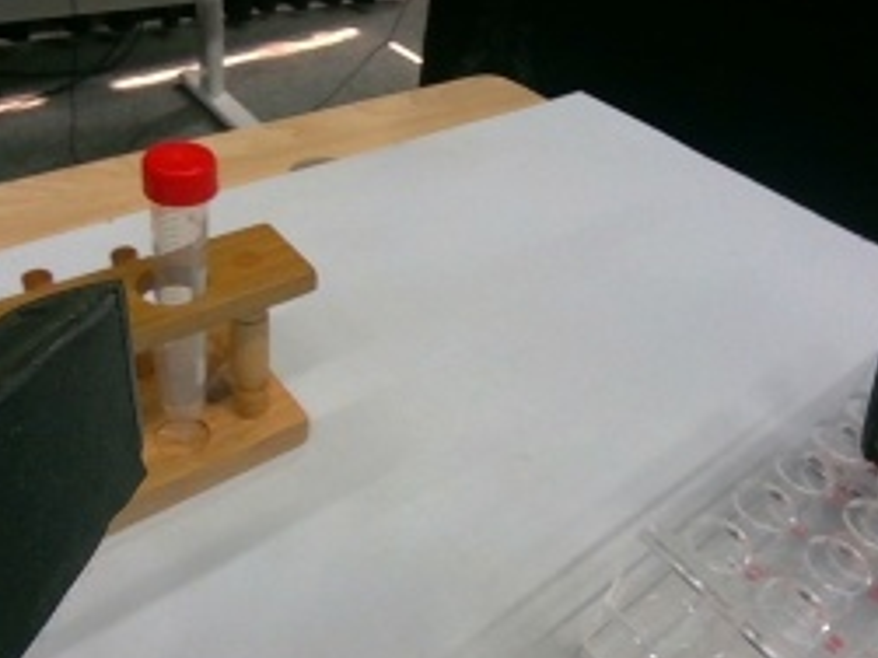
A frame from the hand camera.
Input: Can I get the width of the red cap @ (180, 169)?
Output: 1.9 cm
